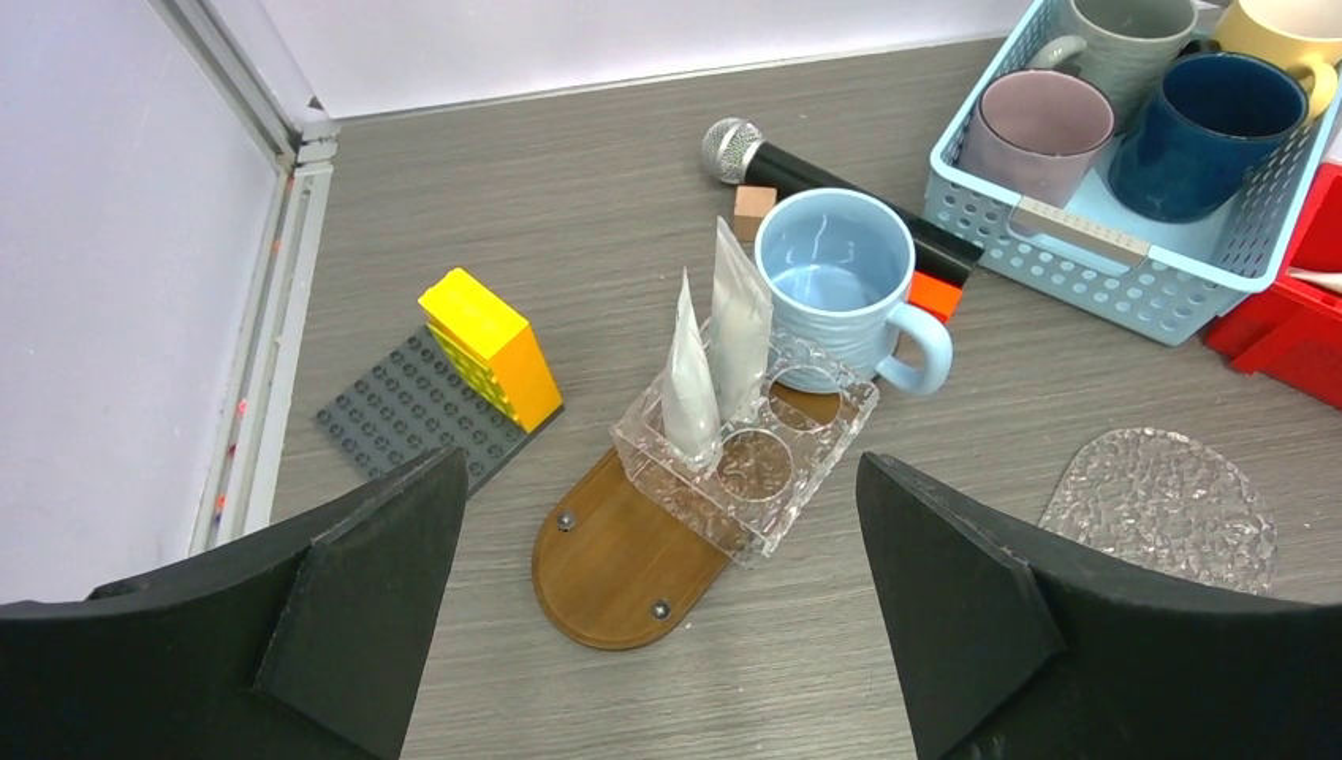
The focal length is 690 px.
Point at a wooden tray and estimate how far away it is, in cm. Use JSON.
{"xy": [610, 572], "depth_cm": 39.5}
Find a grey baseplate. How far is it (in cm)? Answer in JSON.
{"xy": [380, 418], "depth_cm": 47.4}
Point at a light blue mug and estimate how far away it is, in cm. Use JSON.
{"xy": [834, 284], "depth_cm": 46.8}
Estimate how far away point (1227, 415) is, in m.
0.44
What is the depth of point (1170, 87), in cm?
48.2
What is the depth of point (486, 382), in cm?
42.0
